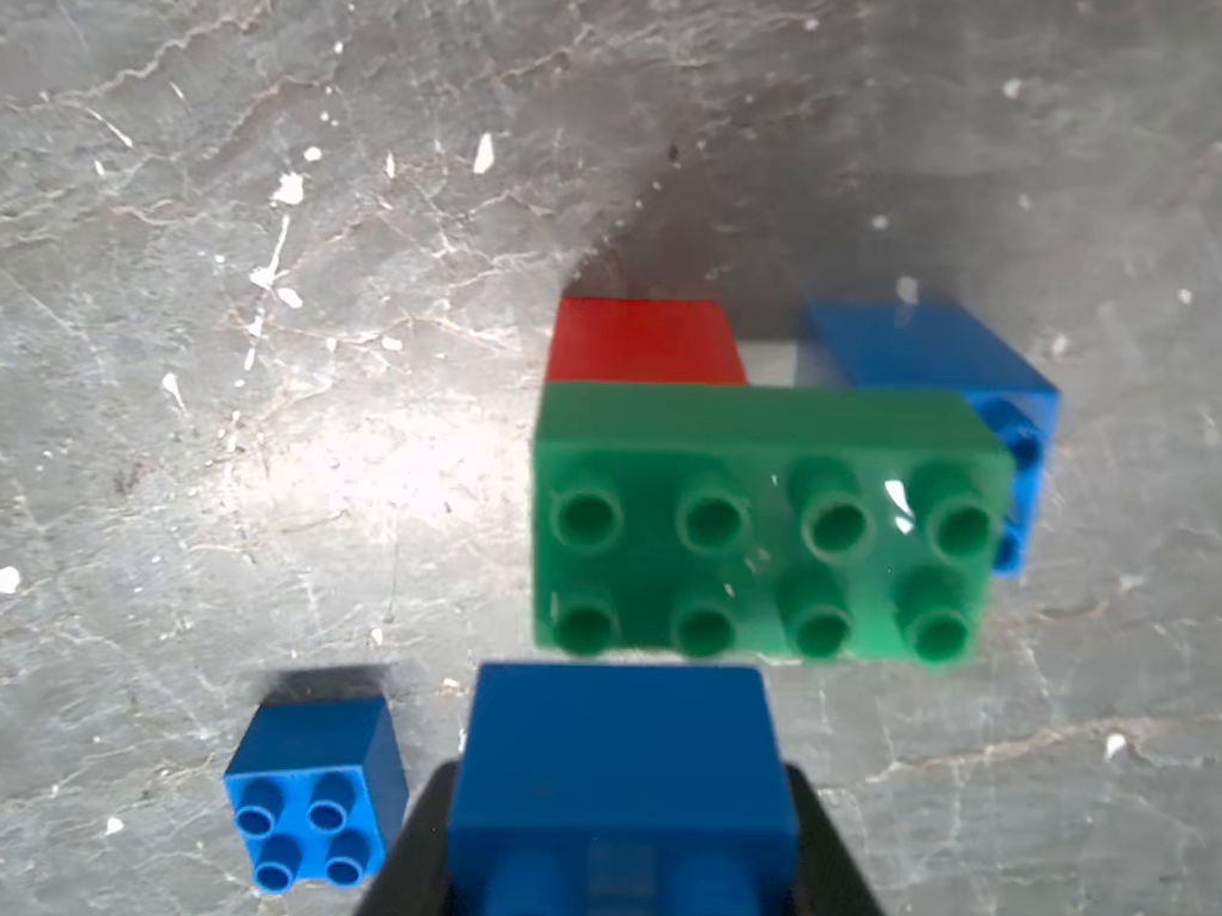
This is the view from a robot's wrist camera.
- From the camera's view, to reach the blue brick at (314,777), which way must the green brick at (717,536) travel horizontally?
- Left.
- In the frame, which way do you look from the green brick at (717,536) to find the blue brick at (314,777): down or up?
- Down.
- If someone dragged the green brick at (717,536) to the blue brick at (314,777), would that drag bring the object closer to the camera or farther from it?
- Farther.
